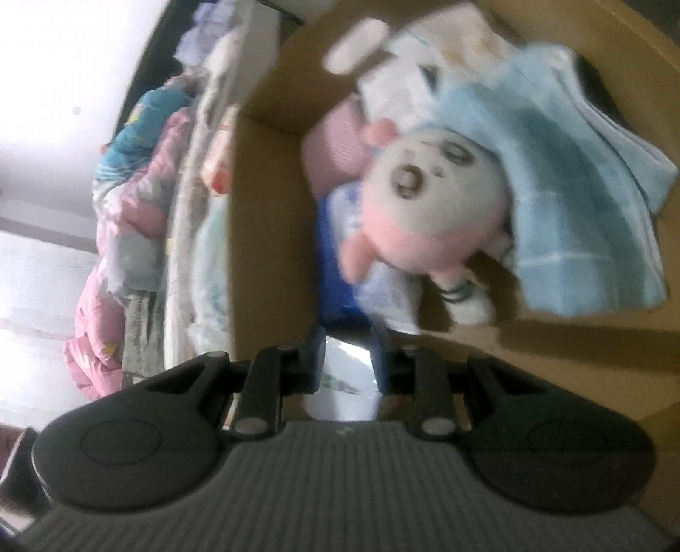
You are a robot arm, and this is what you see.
Find a small white pack. Give the pixel, then the depth in cm. -> <344, 374>, 20 cm
Which one's nearer, the box at pixel <272, 212> or pixel <421, 320>? -> Pixel <421, 320> is closer.
Does this frame include the light blue towel? -> yes
Any pink pack in view? -> yes
